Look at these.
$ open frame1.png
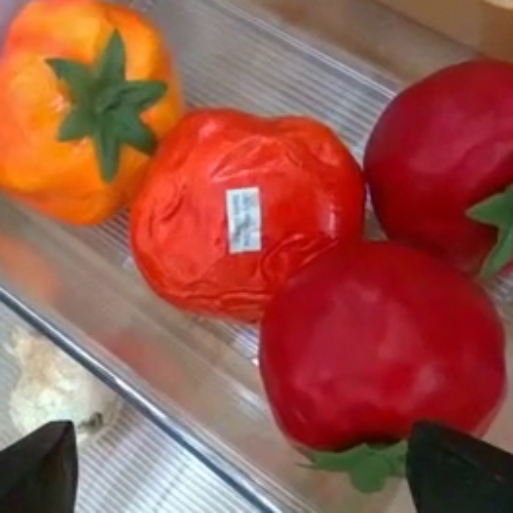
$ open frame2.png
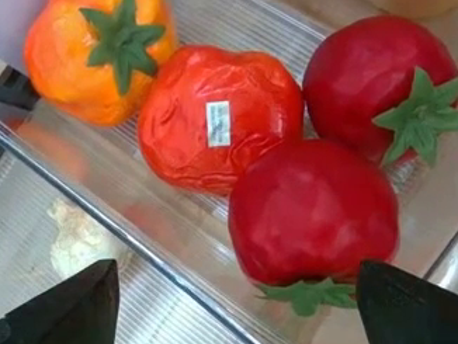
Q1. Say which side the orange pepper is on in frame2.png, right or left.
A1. Left

